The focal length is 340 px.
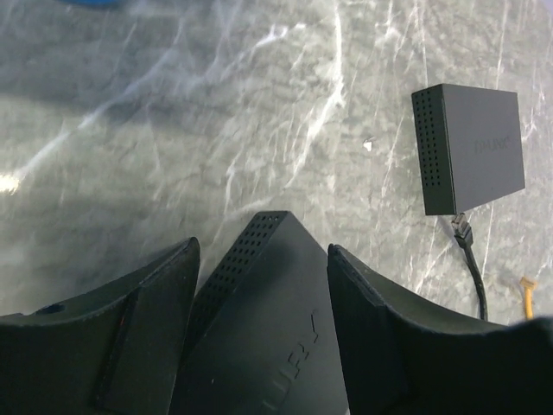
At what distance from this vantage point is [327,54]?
0.211 metres

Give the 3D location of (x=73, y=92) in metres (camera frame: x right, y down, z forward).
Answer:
(-0.076, -0.044, 0.127)

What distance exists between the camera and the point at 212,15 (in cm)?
16.3

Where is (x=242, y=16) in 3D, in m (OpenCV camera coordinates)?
(-0.017, -0.100, 0.173)

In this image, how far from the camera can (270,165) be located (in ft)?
0.596

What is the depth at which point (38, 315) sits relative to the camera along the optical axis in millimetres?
71

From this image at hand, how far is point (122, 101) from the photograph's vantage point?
13.7cm

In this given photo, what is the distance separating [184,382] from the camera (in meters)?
0.123

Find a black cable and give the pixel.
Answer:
(471, 259)

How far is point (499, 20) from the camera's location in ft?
1.271

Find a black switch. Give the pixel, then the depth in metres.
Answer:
(276,337), 0.149 metres

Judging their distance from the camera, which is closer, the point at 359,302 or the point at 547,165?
the point at 359,302

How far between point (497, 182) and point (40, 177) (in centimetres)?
34.1

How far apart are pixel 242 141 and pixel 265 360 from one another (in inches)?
4.08

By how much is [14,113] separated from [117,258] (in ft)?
0.205

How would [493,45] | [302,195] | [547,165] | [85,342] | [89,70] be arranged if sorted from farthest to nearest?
[547,165]
[493,45]
[302,195]
[89,70]
[85,342]

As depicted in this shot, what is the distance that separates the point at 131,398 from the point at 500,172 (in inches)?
13.54

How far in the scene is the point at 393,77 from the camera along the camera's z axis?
254 millimetres

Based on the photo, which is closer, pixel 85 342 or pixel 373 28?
pixel 85 342
